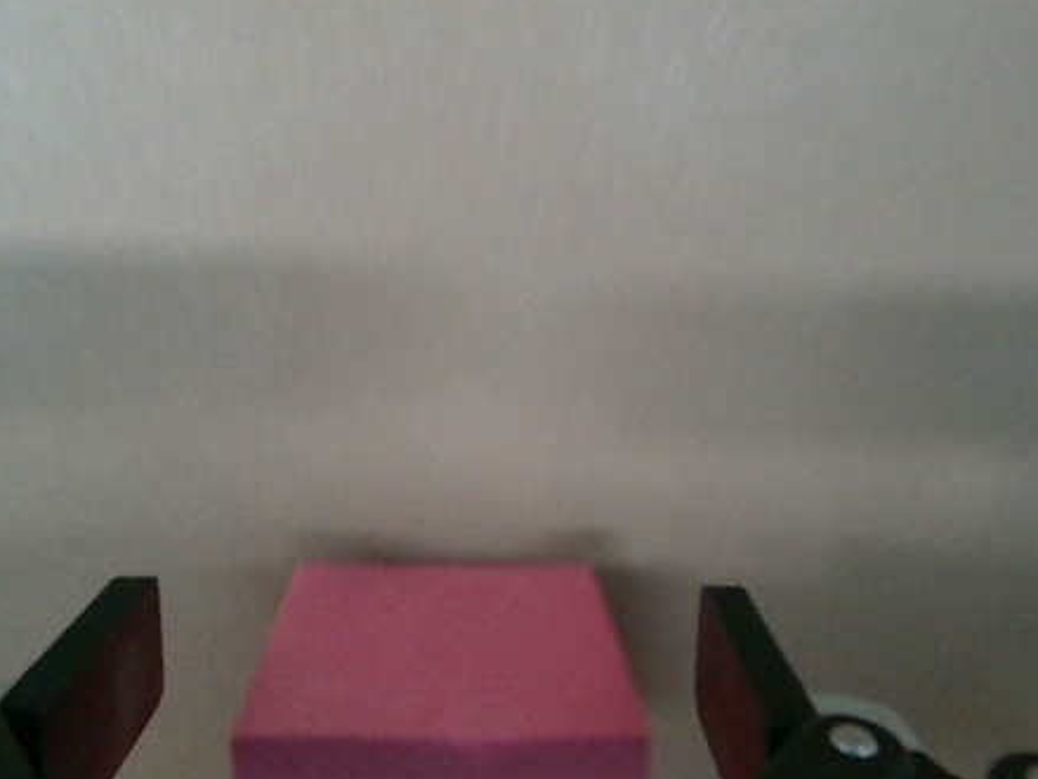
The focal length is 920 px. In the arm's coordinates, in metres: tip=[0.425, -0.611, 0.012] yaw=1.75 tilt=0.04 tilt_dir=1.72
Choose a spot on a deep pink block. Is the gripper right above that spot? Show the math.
Deep pink block: pixel (430, 699)
Where the gripper would land: (431, 629)
Error right in the picture ≈ 0.001 m
Error up in the picture ≈ 0.003 m
Picture right, in the arm's axes = (cos(yaw), sin(yaw)) = (cos(1.75), sin(1.75)) = (-0.178, 0.984)
Picture up, in the arm's axes = (-sin(yaw), cos(yaw)) = (-0.984, -0.178)
Move = error right * picture right + error up * picture up = 0.001 * (-0.178, 0.984) + 0.003 * (-0.984, -0.178) = (-0.003, 0.000) m
New position = tip + move = (0.425, -0.611) + (-0.003, 0.000) = (0.422, -0.611) m
Length of the move = sqrt((-0.003)^2 + 0.000^2) = 0.003 m
Lined up (within 0.02 m)? 0.003 < 0.02, so yes
